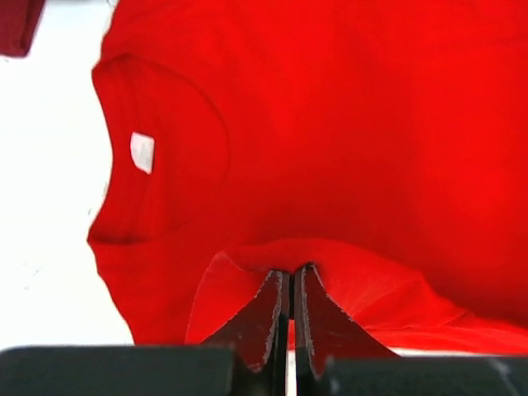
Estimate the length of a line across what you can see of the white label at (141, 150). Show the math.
Real size ~ 2.9 cm
Edge pixels: (140, 170), (143, 134)
Apparent size = sqrt((143 - 140)**2 + (170 - 134)**2) = 36 px
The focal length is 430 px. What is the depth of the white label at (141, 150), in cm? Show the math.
Depth = focal length * real size / apparent size = 430 * 2.9 / 36 = 34.6 cm
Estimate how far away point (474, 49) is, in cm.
35.9
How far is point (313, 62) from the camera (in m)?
0.351
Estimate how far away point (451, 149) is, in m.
0.356
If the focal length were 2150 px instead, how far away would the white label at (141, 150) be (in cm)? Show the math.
Depth = focal length * real size / apparent size = 2150 * 2.9 / 36 = 173.2 cm
